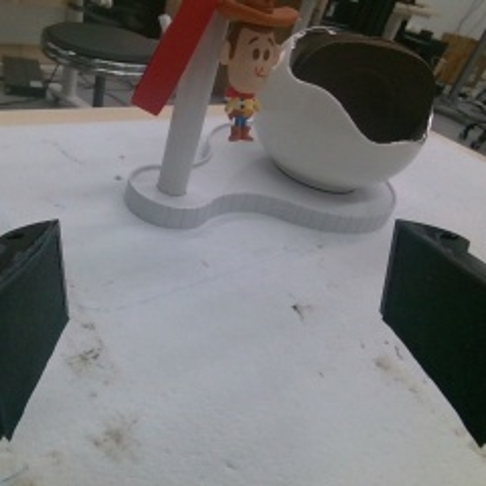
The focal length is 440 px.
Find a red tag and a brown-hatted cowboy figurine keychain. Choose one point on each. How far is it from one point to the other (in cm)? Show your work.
Red tag: pixel (179, 43), depth ≈ 21.9 cm
Brown-hatted cowboy figurine keychain: pixel (250, 49), depth ≈ 21.8 cm
Difference in the image plane ≈ 3.5 cm
Depth difference = 21.9 − 21.8 = 0.1 cm
Distance = √(difference in the image plane² + depth difference²) = √(3.5² + 0.1²) = 3.5 cm
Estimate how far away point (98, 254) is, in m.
0.245
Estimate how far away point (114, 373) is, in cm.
18.5
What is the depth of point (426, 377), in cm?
22.6
